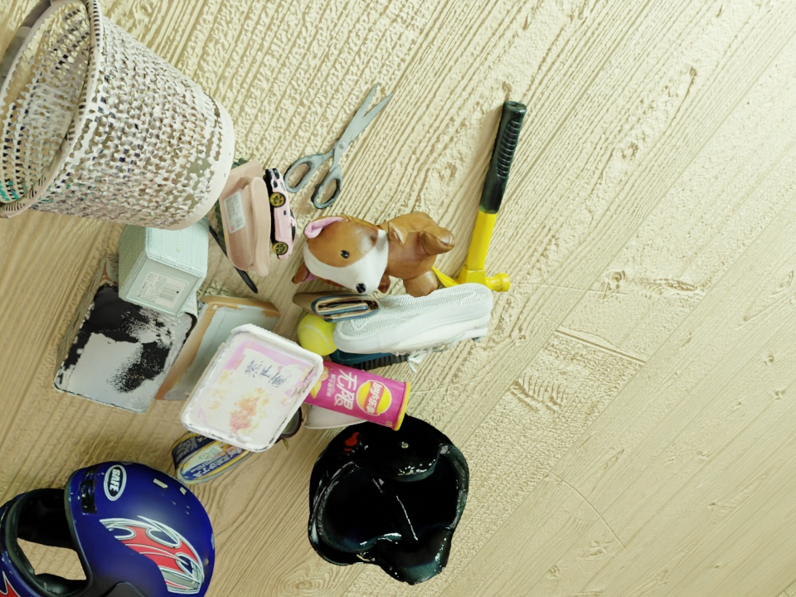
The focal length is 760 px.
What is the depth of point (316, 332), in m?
1.046
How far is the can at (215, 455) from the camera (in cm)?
116.4
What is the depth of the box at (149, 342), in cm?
100.6
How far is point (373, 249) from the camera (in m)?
0.934
